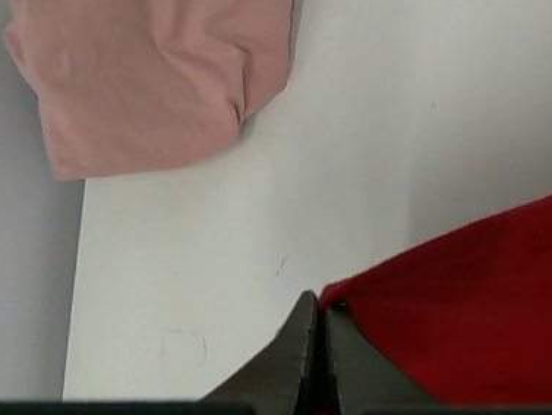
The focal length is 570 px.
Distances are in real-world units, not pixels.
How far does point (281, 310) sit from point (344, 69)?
0.171 metres

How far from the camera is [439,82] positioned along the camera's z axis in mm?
357

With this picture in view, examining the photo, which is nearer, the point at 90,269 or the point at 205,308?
the point at 205,308

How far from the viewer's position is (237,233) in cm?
42.4

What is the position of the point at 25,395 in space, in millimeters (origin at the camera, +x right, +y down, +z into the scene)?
(-211, 159, 494)

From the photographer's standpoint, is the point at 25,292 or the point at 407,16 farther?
the point at 25,292

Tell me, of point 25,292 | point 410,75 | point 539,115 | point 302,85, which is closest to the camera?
point 539,115

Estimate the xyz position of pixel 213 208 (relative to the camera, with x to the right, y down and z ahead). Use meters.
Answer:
(-0.047, 0.002, 0.440)

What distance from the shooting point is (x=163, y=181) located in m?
0.472

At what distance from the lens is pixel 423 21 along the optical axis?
0.369 meters

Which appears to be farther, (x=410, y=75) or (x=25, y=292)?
(x=25, y=292)

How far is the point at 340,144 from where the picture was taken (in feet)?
1.276

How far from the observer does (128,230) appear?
19.09 inches

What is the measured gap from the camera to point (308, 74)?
41.1 cm

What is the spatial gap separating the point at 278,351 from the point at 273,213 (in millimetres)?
308

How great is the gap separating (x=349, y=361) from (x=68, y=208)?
48.1 cm

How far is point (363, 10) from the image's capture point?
394mm

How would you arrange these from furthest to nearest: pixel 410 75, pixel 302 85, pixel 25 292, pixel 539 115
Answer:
pixel 25 292 → pixel 302 85 → pixel 410 75 → pixel 539 115

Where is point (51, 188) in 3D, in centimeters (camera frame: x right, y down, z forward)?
(-19.5, -1.6, 51.9)

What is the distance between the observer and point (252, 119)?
432 mm

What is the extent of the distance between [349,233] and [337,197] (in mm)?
27

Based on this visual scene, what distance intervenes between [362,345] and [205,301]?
13.27 inches

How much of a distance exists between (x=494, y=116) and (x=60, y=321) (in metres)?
0.405
